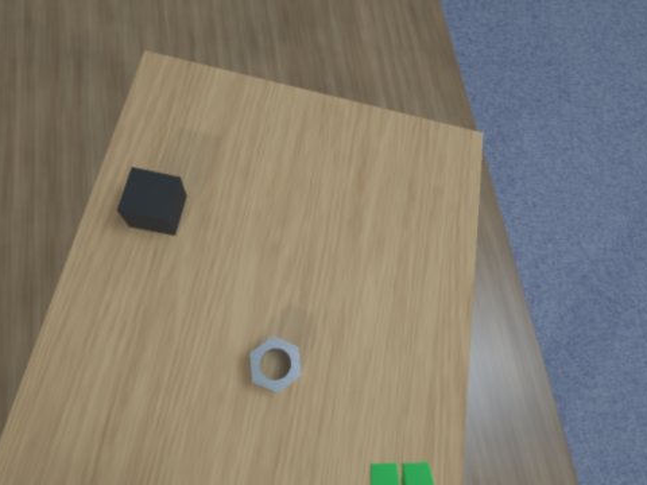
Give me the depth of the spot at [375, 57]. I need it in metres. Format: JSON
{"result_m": 0.426}
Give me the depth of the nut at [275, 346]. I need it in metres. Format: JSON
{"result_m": 0.318}
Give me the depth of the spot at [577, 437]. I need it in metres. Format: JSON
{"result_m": 1.016}
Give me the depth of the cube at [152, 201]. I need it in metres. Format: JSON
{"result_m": 0.322}
